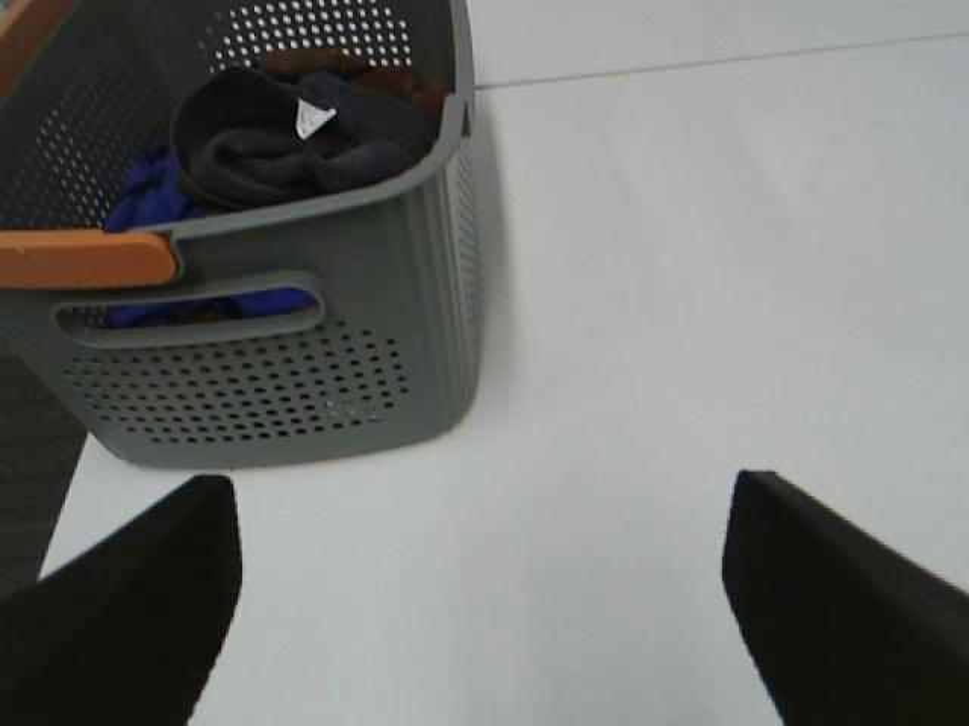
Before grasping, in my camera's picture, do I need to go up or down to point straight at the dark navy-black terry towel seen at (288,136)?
up
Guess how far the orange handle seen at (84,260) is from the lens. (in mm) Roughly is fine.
304
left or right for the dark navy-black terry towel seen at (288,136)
left
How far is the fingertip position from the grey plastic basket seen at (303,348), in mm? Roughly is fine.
266
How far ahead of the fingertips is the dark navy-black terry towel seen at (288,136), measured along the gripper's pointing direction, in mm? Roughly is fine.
394
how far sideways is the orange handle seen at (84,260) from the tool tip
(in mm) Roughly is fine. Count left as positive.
+158
